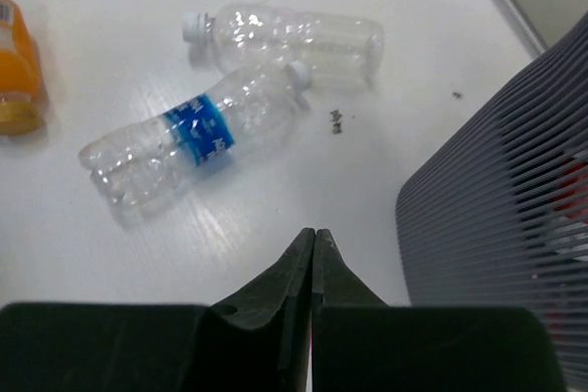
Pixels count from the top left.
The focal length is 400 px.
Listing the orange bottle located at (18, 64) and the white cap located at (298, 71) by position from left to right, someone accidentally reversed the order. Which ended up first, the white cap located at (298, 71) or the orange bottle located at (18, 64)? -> the white cap
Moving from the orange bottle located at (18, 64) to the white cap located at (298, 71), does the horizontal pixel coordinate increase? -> yes
